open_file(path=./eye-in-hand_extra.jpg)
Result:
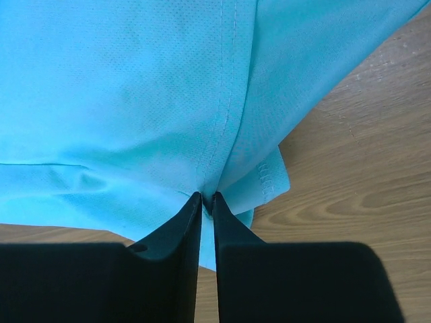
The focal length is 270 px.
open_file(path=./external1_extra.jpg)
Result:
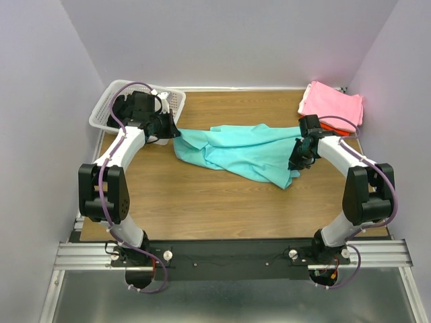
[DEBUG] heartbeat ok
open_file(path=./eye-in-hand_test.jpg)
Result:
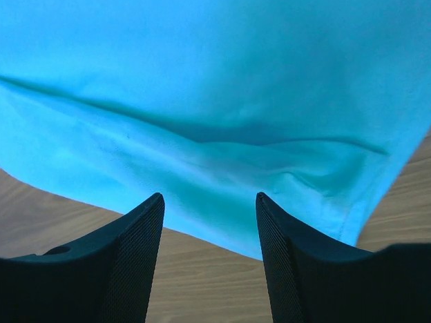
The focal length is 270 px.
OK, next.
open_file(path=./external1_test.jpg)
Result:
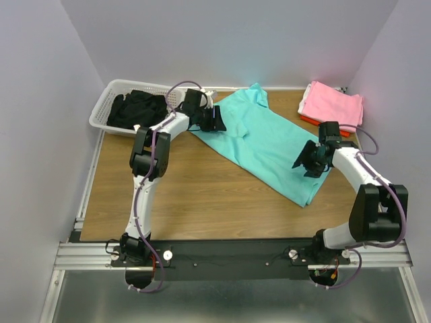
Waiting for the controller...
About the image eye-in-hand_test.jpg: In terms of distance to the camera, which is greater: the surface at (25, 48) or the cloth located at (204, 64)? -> The surface at (25, 48).
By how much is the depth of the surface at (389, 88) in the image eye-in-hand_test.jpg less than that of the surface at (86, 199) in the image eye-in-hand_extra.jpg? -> 2.8 inches.
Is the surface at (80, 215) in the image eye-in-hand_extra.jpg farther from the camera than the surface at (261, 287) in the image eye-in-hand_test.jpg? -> No.
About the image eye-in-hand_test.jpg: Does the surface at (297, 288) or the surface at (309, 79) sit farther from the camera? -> The surface at (309, 79).
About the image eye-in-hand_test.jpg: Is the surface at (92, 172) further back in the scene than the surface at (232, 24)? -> Yes.
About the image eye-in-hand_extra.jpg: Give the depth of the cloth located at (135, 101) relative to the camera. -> 5.8 inches.
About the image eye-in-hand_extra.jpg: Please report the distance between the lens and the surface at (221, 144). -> 6.0 inches.
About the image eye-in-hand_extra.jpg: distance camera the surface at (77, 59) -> 5.4 inches.
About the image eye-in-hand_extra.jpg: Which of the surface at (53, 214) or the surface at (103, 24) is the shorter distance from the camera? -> The surface at (103, 24).
